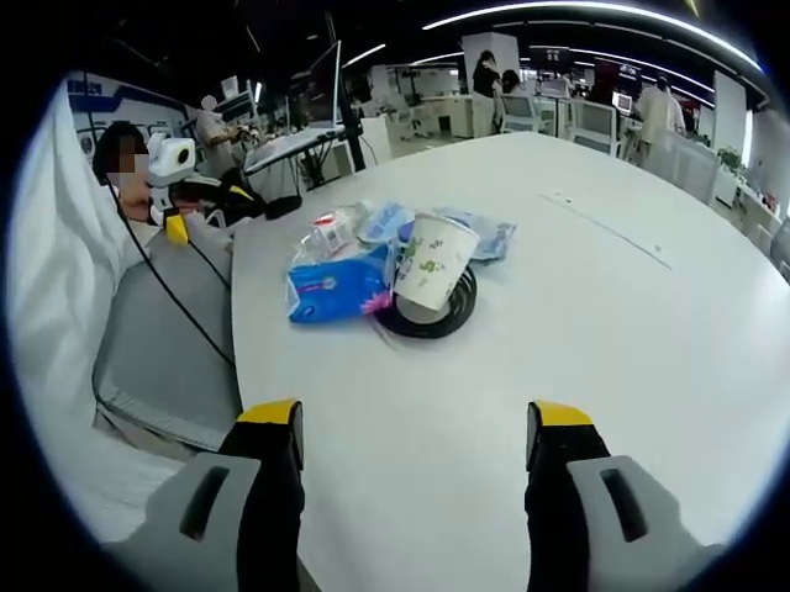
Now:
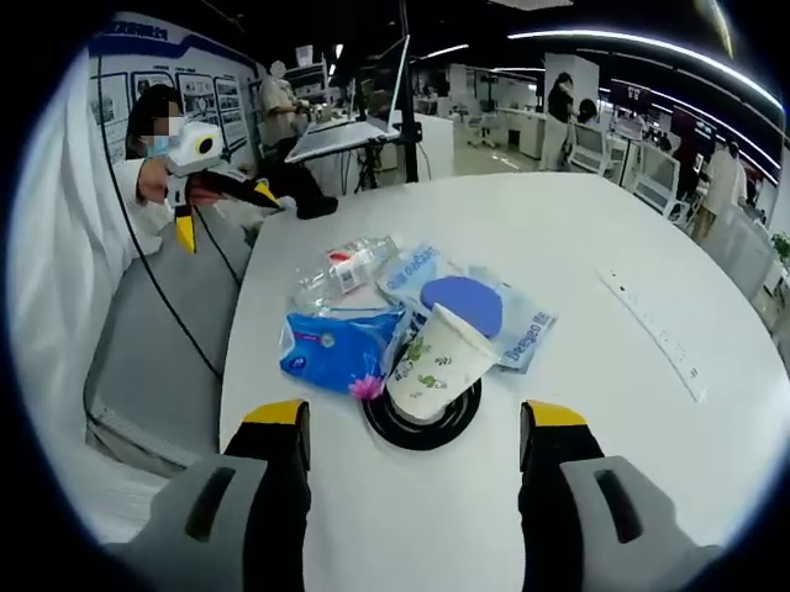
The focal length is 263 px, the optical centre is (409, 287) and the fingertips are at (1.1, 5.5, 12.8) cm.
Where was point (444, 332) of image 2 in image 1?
[430, 223]
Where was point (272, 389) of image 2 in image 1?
[285, 347]
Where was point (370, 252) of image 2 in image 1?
[347, 214]
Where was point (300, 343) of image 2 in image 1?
[304, 296]
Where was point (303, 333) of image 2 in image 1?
[305, 286]
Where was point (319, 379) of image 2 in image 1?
[330, 315]
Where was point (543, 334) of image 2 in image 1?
[509, 233]
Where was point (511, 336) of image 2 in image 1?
[484, 241]
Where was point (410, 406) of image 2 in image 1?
[419, 296]
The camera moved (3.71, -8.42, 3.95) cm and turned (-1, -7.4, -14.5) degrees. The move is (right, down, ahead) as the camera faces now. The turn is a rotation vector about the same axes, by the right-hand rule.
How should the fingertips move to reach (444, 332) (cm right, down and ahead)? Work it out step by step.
In image 1: (430, 223)
Lens distortion: small
With the camera's turn undone = (430, 223) rotated by (1, 7.4, 14.5) degrees = (481, 228)
Disparity in y = 228 - 332 = -104 px
Pixels from centre = 228 - 287 = -59 px
Depth = (focal length * move down - pixels from centre * move ahead) / disparity = (263 * (-8.42) - (-59) * 3.95) / (-104) = (-2214.46 - (-233.05)) / (-104) = -1981.41 / (-104) = 19.1 cm
Right of the camera = (x - centre x) * depth / focal length = (444 - 409) * 19.1 / 263 = 2.5 cm
Down from the camera = (y - centre y) * depth / focal length = (332 - 287) * 19.1 / 263 = 3.3 cm
Offset = (right, down, depth) - fingertips = (2.5, 3.3, 19.1) - (1.1, 5.5, 12.8) = (1.4, -2.2, 6.3) cm
Between the fingers? no
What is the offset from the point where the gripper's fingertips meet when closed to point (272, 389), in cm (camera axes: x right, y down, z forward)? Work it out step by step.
In image 1: (285, 347)
Lens distortion: too large to triangulate
Depth ≈ 24.6 cm
Right of the camera ≈ -15.3 cm
Down from the camera ≈ 11.3 cm
Offset = (right, down, depth) - fingertips = (-15.3, 11.3, 24.6) - (1.1, 5.5, 12.8) = (-16.4, 5.8, 11.8) cm
Between the fingers? no
